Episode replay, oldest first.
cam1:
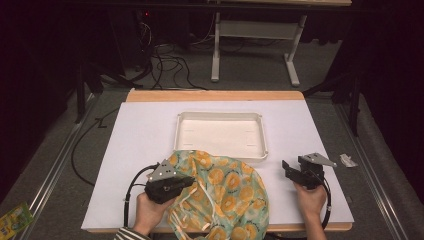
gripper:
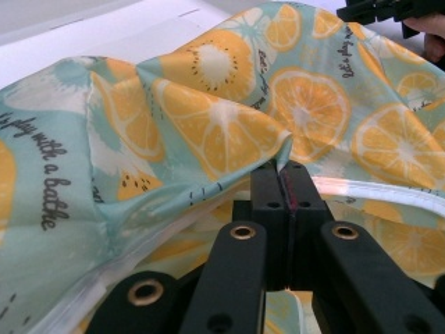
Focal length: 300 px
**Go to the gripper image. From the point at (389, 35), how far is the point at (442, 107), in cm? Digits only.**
21.8

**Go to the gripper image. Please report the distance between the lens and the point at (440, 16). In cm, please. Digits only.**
28.6

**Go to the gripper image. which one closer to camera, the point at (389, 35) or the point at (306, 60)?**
point at (306, 60)

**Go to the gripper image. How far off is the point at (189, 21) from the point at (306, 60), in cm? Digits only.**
20.1

